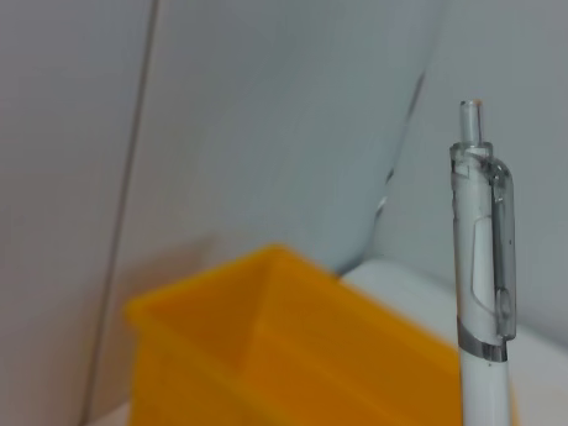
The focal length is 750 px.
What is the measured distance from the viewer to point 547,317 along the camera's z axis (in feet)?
2.440

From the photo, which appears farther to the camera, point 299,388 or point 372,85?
point 372,85

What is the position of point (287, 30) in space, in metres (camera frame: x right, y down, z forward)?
(0.002, -0.123, 0.503)

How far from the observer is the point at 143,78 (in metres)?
0.408

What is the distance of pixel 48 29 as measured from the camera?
34.5 centimetres

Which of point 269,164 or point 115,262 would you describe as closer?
point 115,262

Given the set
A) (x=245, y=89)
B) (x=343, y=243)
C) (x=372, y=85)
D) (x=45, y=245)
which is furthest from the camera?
(x=343, y=243)

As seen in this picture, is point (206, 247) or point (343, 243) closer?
point (206, 247)

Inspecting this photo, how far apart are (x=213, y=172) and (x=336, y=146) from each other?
0.565 feet

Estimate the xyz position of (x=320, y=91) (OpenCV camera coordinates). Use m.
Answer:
(0.028, -0.094, 0.578)

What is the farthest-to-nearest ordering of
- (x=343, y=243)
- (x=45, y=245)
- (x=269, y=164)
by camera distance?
(x=343, y=243) > (x=269, y=164) > (x=45, y=245)

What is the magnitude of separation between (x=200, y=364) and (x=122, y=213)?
0.355ft

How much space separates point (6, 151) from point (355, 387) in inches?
10.38

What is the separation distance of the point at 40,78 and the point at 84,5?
0.132ft

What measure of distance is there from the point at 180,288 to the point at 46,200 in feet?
0.318

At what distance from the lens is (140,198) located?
1.482 feet

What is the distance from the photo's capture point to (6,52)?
0.333 meters

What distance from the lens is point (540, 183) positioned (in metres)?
0.711

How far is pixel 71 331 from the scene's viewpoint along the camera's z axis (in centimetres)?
45.4

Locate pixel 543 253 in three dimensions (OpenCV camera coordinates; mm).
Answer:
(252, 40, 727)

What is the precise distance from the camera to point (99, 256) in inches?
17.48

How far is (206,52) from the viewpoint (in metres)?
0.444

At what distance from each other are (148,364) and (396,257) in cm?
43.1
